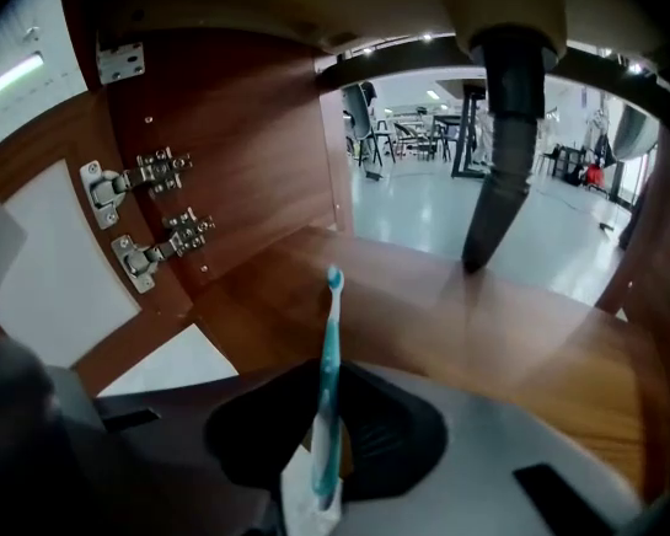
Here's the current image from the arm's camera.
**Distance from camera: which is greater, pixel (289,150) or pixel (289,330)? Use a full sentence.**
Ranking pixel (289,150) and pixel (289,330) by depth, the farther comes out as pixel (289,150).

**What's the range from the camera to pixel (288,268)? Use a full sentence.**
Pixel (288,268) lies at roughly 235mm from the camera.

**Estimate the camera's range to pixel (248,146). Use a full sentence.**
Pixel (248,146) has a depth from the camera of 207mm.

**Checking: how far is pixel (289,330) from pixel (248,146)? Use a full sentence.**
Pixel (248,146) lies at a distance from pixel (289,330) of about 234mm.

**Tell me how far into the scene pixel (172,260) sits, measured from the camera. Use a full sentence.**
As far as I can tell, pixel (172,260) is 168mm from the camera.

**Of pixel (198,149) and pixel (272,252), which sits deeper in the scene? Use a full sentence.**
Between pixel (198,149) and pixel (272,252), the more distant from the lens is pixel (272,252).

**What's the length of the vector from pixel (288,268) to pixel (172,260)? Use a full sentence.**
The segment joining pixel (288,268) and pixel (172,260) has a length of 139mm.

